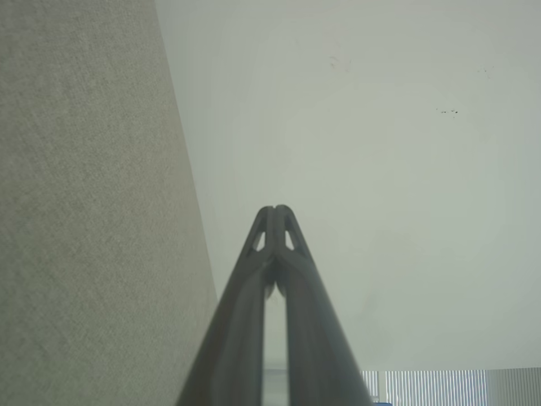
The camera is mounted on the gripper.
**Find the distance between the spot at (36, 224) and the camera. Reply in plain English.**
The spot at (36, 224) has a depth from the camera of 15.8 cm.

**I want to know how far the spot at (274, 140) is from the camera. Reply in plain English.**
The range from the camera to the spot at (274, 140) is 59.6 cm.

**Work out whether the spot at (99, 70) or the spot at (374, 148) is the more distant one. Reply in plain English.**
Of the pair the spot at (99, 70) and the spot at (374, 148), the one farther out is the spot at (374, 148).

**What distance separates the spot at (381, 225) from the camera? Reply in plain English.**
The depth at the spot at (381, 225) is 73.4 cm.

